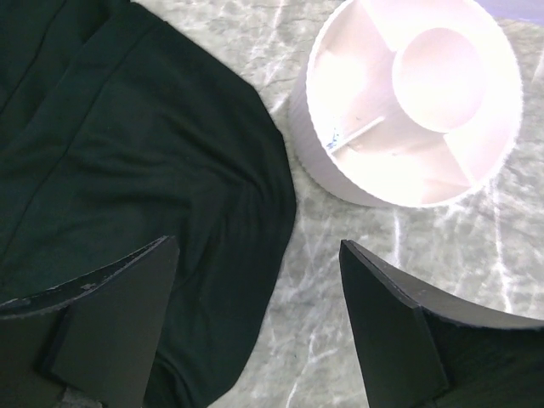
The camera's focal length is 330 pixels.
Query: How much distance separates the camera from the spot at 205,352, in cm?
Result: 27.4
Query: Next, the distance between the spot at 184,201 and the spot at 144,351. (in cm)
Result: 16.1
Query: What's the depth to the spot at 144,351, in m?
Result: 0.112
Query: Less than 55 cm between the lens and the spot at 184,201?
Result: yes
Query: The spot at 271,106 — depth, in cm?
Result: 29.6
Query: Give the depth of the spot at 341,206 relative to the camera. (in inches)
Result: 12.0
